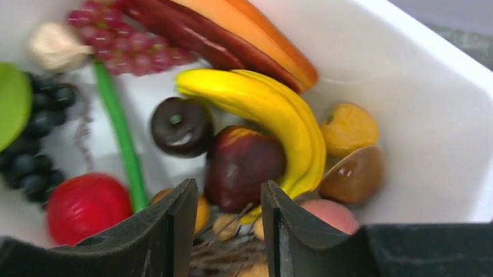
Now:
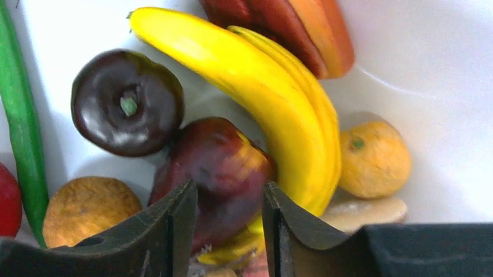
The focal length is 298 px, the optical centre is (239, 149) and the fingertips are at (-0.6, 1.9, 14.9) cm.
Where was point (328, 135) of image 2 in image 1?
[308, 123]
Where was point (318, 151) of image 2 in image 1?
[303, 132]
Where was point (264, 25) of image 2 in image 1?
[254, 69]
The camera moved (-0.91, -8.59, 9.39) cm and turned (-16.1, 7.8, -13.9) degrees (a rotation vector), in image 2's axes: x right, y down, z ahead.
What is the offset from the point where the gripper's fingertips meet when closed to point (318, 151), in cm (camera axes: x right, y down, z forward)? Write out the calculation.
Same point in image 1: (303, 132)
Lens distortion: small
With the camera's turn undone = (303, 132) rotated by (16.1, -7.8, 13.9) degrees = (276, 58)
Disparity in y = 58 - 151 = -93 px
Pixels from centre = 58 - 149 = -91 px
Depth = (focal length * move down - pixels from centre * move ahead) / disparity = (298 * (-8.59) - (-91) * 9.39) / (-93) = (-2559.82 - (-854.49)) / (-93) = -1705.33 / (-93) = 18.3 cm
Right of the camera = (x - centre x) * depth / focal length = (318 - 239) * 18.3 / 298 = 4.9 cm
Down from the camera = (y - centre y) * depth / focal length = (151 - 149) * 18.3 / 298 = 0.1 cm
From the fingertips = (right, down, depth) - fingertips = (4.9, 0.1, 18.3) - (-0.6, 1.9, 14.9) = (5.5, -1.8, 3.4) cm
Between the fingers? no
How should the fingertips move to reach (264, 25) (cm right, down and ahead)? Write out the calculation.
Same point in image 1: (254, 69)
Lens distortion: small
With the camera's turn undone = (254, 69) rotated by (16.1, -7.8, 13.9) degrees = (245, -28)
Disparity in y = -28 - 25 = -53 px
Pixels from centre = -28 - 149 = -177 px
Depth = (focal length * move down - pixels from centre * move ahead) / disparity = (298 * (-8.59) - (-177) * 9.39) / (-53) = (-2559.82 - (-1662.03)) / (-53) = -897.79 / (-53) = 16.9 cm
Right of the camera = (x - centre x) * depth / focal length = (264 - 239) * 16.9 / 298 = 1.4 cm
Down from the camera = (y - centre y) * depth / focal length = (25 - 149) * 16.9 / 298 = -7.0 cm
From the fingertips = (right, down, depth) - fingertips = (1.4, -7.0, 16.9) - (-0.6, 1.9, 14.9) = (2.0, -8.9, 2.0) cm
Between the fingers? no
